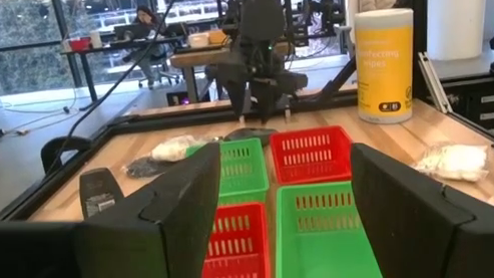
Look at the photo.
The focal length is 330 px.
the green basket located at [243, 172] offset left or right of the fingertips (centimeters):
left by 4
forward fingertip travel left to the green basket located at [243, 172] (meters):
0.34
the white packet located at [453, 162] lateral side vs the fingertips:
right
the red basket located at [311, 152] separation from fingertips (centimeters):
43
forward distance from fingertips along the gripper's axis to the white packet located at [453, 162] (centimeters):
30
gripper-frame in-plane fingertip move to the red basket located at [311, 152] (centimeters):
right by 7; down by 20
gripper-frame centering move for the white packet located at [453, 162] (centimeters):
right by 26; down by 18
